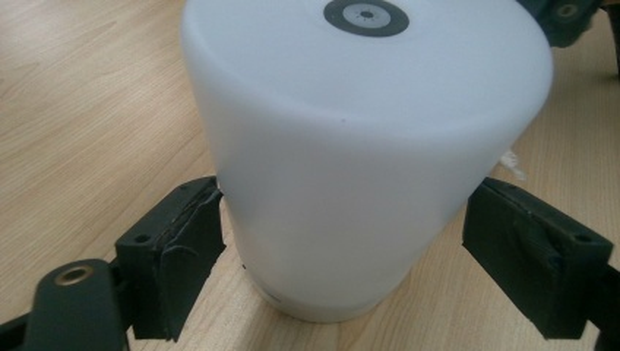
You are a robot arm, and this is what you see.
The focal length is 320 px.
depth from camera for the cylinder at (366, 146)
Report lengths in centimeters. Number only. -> 4.8
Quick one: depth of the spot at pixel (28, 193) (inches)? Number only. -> 6.8
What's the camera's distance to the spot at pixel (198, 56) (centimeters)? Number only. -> 5.5
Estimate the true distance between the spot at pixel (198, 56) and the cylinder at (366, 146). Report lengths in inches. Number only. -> 1.3
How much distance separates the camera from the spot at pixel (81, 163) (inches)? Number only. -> 7.4
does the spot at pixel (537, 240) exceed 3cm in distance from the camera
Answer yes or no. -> yes
